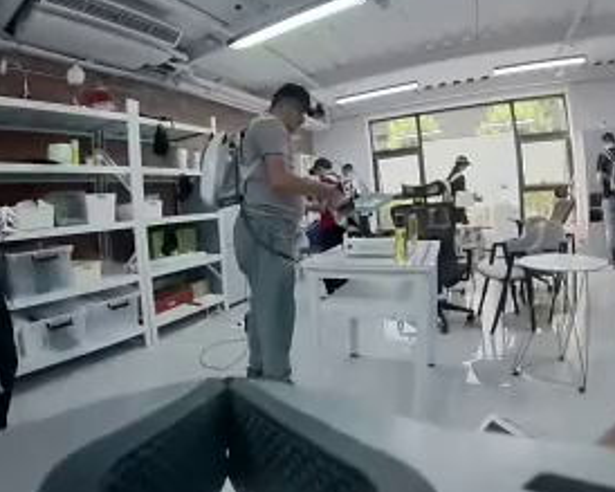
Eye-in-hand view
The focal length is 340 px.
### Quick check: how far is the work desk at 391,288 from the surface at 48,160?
2.33 m

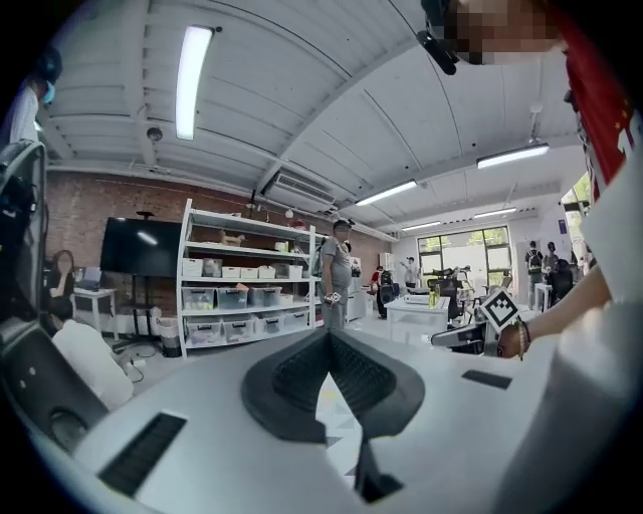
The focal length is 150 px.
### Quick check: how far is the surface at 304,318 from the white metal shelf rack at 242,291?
1.10 m

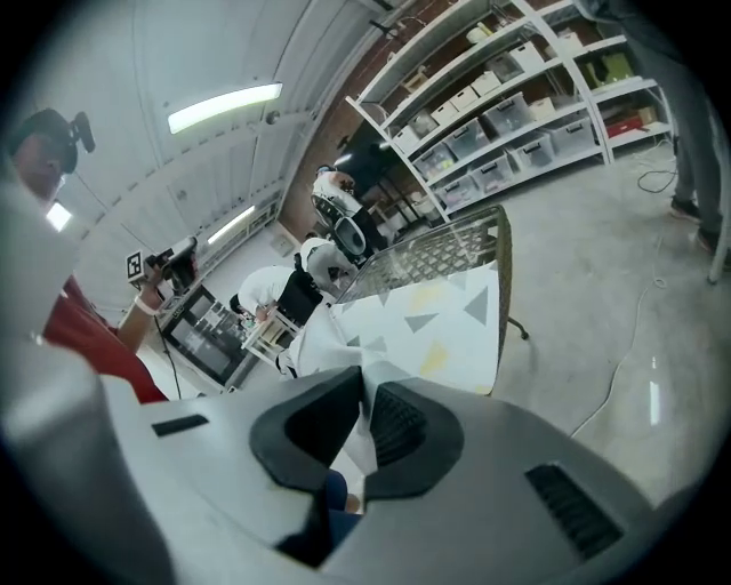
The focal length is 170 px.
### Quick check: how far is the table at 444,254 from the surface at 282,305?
1.53 m

